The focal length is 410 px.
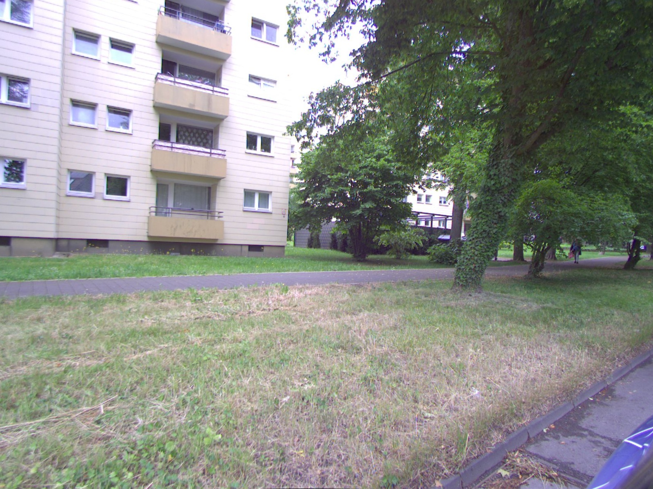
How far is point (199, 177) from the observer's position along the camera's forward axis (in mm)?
17740

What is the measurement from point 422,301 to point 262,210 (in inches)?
518

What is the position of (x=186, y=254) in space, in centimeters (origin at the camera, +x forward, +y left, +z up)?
(1652, 577, -42)

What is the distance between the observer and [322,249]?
992 inches

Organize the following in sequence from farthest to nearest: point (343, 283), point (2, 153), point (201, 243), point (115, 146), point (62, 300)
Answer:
1. point (201, 243)
2. point (115, 146)
3. point (2, 153)
4. point (343, 283)
5. point (62, 300)

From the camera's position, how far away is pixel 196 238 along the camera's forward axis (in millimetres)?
17745

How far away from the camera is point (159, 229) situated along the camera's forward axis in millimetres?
16255

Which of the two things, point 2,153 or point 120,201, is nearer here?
point 2,153

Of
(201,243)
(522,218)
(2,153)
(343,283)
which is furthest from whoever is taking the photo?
(201,243)

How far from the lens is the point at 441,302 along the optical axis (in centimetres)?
758

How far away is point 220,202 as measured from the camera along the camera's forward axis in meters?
18.3

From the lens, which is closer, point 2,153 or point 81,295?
point 81,295

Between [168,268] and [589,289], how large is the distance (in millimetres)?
11400

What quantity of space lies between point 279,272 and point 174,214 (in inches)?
334

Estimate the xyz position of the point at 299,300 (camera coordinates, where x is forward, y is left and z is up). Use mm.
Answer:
(6989, 469, -939)

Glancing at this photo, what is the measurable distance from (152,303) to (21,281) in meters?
4.21

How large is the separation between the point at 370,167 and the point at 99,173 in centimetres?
1093

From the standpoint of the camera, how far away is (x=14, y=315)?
16.1ft

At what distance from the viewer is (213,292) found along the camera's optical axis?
25.9 ft

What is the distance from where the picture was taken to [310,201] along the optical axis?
2091 cm

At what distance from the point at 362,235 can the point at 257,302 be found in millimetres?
13246

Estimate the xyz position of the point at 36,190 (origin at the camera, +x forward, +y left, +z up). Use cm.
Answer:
(1346, 989, 178)
